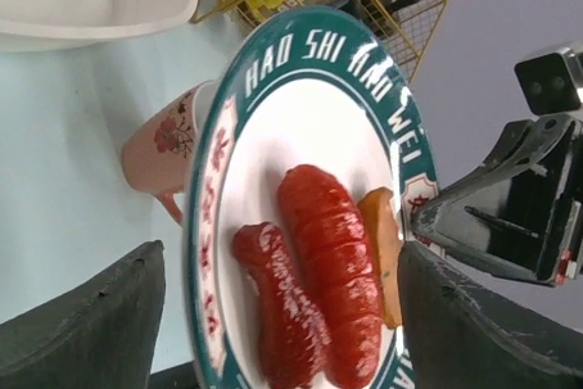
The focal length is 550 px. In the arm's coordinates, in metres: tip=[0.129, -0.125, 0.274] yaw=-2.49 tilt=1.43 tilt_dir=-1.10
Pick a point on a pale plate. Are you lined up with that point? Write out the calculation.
Pale plate: at (313, 103)
Spot straight below the gripper: (208, 274)
Error right in the picture ≈ 0.056 m
Error up in the picture ≈ 0.091 m
Picture right, in the arm's axes = (cos(yaw), sin(yaw)) = (cos(-2.49), sin(-2.49)) = (-0.795, -0.606)
Picture up, in the arm's axes = (-sin(yaw), cos(yaw)) = (0.606, -0.795)
Move = error right × picture right + error up × picture up = 0.056 × (-0.795, -0.606) + 0.091 × (0.606, -0.795) = (0.011, -0.106) m
Goal = tip + move = (0.129, -0.125) + (0.011, -0.106) = (0.140, -0.231) m
Distance to move = √(0.011² + (-0.106)²) = 0.107 m
Lined up (within 0.02 m)? 0.107 ≥ 0.02, so no
